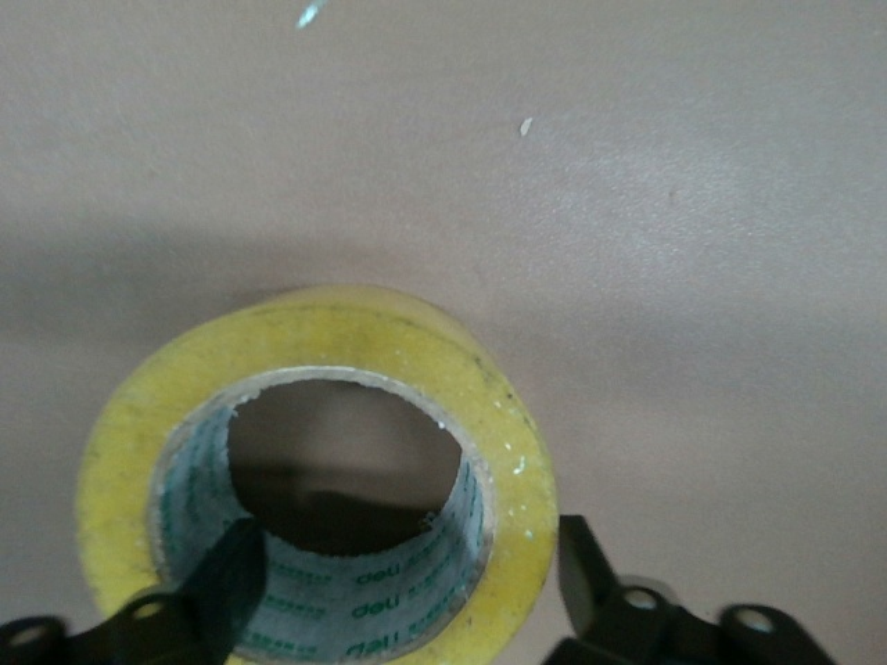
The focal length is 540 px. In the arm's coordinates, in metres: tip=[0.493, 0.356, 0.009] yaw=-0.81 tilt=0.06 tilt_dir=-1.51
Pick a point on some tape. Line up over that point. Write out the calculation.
Tape: pixel (445, 596)
Where the gripper would land: (411, 516)
Error right in the image ≈ 0.009 m
Error up in the image ≈ -0.006 m
Image right, in the arm's axes = (cos(yaw), sin(yaw)) = (cos(-0.81), sin(-0.81)) = (0.689, -0.724)
Image up, in the arm's axes = (-sin(yaw), cos(yaw)) = (0.724, 0.689)
Move = error right * image right + error up * image up = 0.009 * (0.689, -0.724) + (-0.006) * (0.724, 0.689) = (0.002, -0.011) m
Goal = tip + move = (0.493, 0.356) + (0.002, -0.011) = (0.495, 0.345) m
Length of the move = sqrt(0.002^2 + (-0.011)^2) = 0.011 m
Lined up before the move (within 0.02 m)? 0.011 < 0.02, so yes
